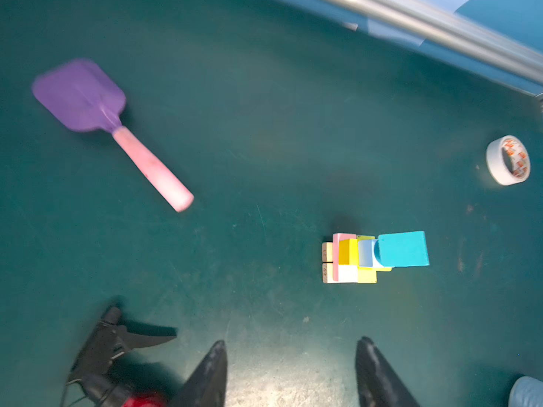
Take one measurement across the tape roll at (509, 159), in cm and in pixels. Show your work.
Real size: about 8.9 cm
Edge pixels: (500, 138), (515, 183)
Size in the image = sqrt((515 - 500)^2 + (183 - 138)^2) = 47 px
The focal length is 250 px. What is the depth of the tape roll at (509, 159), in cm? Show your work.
Distance from the camera = focal length * real size / size in the image = 250 * 8.9 / 47 = 47.3 cm
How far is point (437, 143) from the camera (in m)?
0.466
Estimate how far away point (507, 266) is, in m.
0.477
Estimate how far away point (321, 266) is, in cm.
34.8
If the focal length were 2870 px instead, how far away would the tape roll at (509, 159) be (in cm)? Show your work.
Distance from the camera = focal length * real size / size in the image = 2870 * 8.9 / 47 = 543.5 cm
